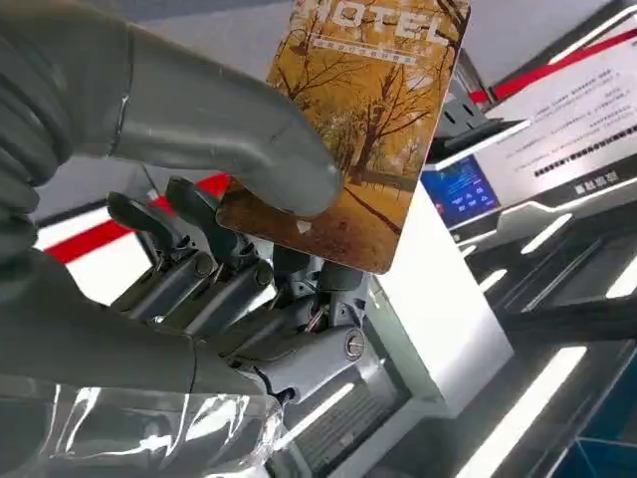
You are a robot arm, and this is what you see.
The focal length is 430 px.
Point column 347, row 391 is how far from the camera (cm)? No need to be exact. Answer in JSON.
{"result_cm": 331}
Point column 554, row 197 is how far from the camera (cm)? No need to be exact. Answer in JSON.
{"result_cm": 586}
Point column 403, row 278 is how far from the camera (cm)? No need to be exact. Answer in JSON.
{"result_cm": 331}
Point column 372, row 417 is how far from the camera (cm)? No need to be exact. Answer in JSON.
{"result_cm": 326}
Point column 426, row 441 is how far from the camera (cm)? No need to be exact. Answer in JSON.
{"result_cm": 298}
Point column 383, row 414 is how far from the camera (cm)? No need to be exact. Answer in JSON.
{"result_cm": 329}
